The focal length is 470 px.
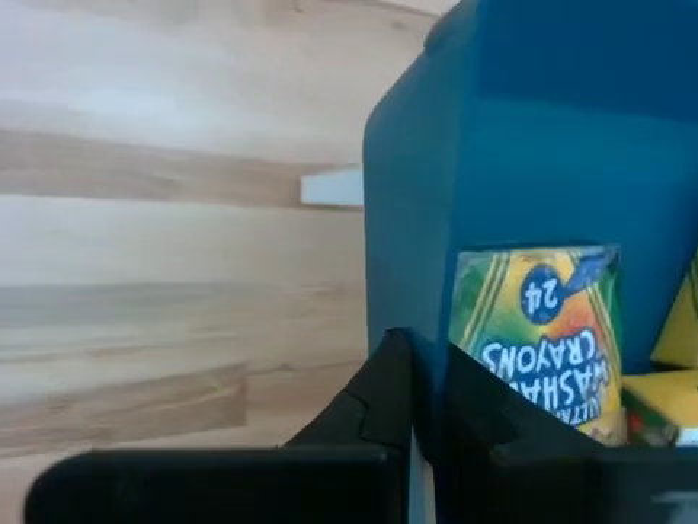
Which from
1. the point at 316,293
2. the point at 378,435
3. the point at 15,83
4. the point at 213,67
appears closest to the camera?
the point at 378,435

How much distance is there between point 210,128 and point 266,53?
5.5 cm

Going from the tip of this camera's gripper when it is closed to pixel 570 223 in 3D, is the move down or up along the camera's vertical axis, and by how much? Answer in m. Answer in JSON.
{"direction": "up", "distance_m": 0.034}

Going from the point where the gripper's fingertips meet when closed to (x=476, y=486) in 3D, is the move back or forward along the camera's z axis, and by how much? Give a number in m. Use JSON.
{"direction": "back", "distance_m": 0.046}

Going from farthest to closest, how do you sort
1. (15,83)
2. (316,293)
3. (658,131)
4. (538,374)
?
(316,293)
(15,83)
(658,131)
(538,374)

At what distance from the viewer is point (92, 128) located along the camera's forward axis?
244 mm

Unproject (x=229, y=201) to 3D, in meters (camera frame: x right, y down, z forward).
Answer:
(-0.068, -0.034, 0.273)

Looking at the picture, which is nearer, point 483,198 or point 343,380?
point 483,198

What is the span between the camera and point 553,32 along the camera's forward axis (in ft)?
0.403

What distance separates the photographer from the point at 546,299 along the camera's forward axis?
0.141 metres

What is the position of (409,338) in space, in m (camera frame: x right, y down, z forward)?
(0.013, 0.016, 0.099)

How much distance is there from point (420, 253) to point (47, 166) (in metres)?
0.222

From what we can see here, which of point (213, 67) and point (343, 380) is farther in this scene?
point (343, 380)

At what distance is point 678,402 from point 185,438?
0.248 metres

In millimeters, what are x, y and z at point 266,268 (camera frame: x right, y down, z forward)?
(-49, 4, 285)

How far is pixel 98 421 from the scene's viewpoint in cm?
25.9

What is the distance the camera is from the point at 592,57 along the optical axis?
13.3cm

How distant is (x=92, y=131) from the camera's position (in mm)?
244

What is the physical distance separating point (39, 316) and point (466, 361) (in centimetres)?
23.7

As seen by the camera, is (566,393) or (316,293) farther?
(316,293)

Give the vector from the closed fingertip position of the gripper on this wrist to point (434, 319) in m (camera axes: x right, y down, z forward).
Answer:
(-0.001, -0.010, -0.025)

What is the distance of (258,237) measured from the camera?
0.922 ft

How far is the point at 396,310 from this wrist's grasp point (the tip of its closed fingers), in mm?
11

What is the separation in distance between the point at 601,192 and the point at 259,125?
0.613 ft

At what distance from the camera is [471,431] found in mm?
63

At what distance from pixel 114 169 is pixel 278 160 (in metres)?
0.087

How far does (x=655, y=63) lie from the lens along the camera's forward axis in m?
0.136
